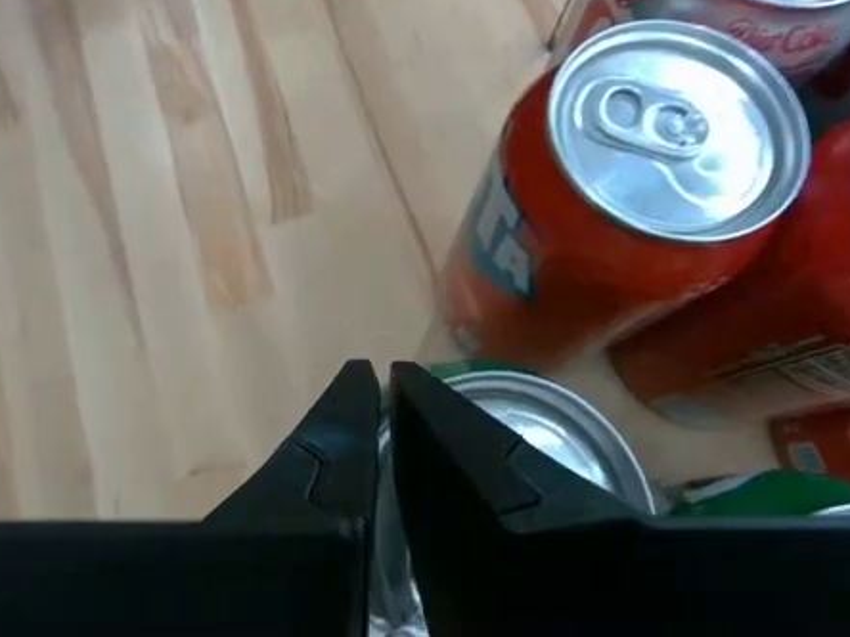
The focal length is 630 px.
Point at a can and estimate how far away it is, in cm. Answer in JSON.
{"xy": [642, 178], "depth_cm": 13.0}
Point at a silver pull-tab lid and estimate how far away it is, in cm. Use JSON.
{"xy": [680, 138], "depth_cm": 13.2}
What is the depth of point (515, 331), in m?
0.18
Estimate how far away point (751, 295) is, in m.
0.15
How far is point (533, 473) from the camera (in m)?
0.07
